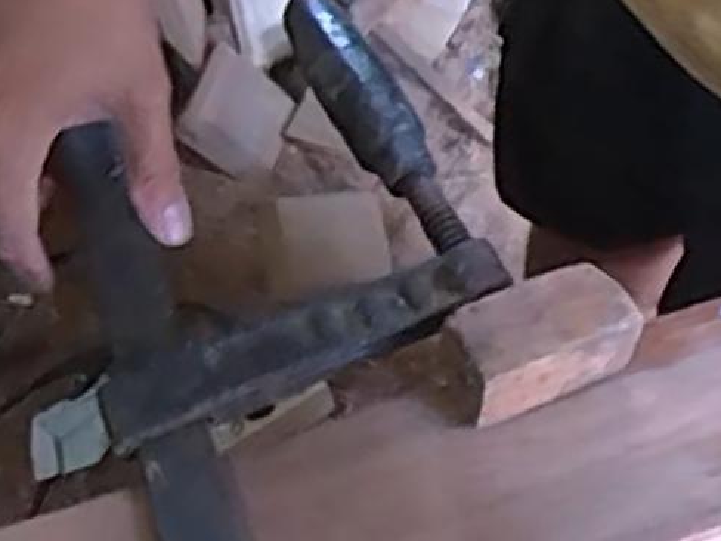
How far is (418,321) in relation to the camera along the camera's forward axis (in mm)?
442

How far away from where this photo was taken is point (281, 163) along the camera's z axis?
55.39 inches

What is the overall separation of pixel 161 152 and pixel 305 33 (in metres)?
0.102

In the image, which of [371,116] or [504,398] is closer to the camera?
[504,398]

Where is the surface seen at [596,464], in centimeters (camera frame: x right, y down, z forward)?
(9.0, 7.5, 43.9)

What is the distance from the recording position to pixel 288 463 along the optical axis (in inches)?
16.81

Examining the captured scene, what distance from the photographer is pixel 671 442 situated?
0.444 meters

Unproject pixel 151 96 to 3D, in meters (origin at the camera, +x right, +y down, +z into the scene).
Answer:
(-0.083, -0.069, 0.441)

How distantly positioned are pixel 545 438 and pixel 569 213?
0.427 m

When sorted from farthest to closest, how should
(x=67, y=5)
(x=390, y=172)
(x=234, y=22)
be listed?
(x=234, y=22)
(x=390, y=172)
(x=67, y=5)

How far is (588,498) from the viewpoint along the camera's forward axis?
43.2cm

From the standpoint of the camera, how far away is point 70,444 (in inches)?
46.65

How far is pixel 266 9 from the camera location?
55.35 inches

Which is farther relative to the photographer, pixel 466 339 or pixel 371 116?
pixel 371 116

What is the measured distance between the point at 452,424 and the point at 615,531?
0.071 m

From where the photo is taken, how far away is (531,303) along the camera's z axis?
1.419ft

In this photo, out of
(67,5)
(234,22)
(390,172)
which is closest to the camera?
(67,5)

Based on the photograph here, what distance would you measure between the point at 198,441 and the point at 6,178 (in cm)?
12.8

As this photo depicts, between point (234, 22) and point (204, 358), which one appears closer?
point (204, 358)

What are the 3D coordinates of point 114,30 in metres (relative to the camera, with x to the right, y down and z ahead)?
(-0.094, -0.092, 0.427)

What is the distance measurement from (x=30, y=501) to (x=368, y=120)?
0.845 m

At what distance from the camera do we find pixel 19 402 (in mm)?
1210
